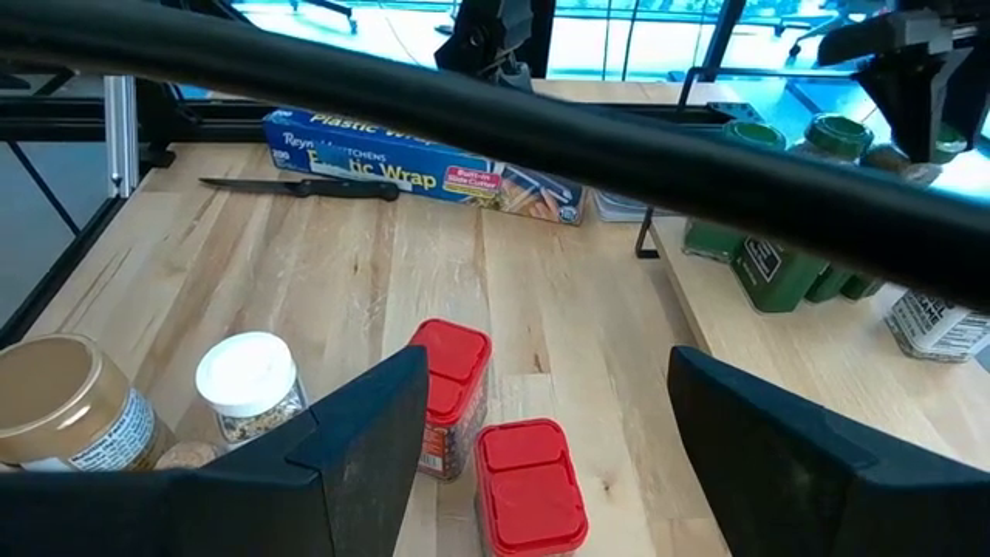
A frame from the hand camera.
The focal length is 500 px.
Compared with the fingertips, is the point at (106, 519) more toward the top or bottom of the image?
bottom

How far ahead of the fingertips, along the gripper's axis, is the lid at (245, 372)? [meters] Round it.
approx. 0.12 m

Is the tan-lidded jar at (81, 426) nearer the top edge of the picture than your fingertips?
no

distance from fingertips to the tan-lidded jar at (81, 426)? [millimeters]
approx. 249 mm

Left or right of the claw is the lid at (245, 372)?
left

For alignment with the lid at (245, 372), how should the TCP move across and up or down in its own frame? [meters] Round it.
0.14 m to the left, then 0.07 m down

